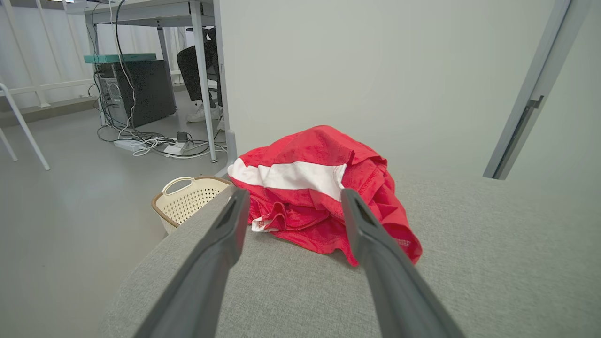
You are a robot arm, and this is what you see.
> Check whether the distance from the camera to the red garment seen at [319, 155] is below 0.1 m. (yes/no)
no
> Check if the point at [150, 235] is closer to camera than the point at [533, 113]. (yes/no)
no
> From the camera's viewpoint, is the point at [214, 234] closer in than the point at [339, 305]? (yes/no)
yes
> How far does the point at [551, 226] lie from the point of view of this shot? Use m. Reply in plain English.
Looks like 0.289 m.
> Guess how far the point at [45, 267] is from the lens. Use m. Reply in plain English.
0.668 m or so.
